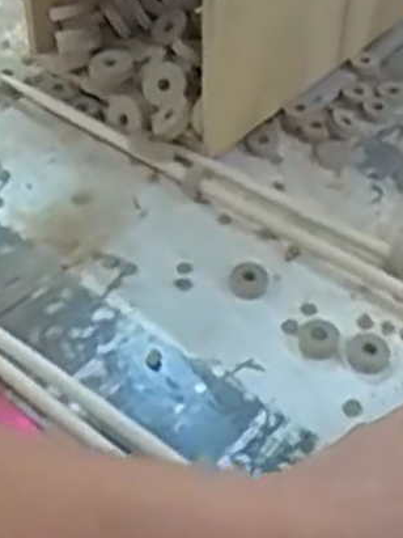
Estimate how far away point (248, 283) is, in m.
0.619
